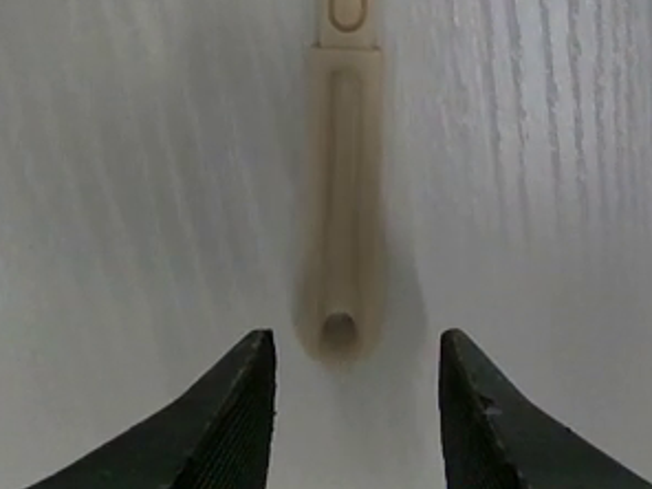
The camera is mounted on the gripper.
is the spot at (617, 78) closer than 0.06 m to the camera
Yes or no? No.
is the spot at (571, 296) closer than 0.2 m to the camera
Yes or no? Yes.
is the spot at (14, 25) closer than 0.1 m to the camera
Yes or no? No.
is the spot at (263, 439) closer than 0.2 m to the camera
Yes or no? Yes.
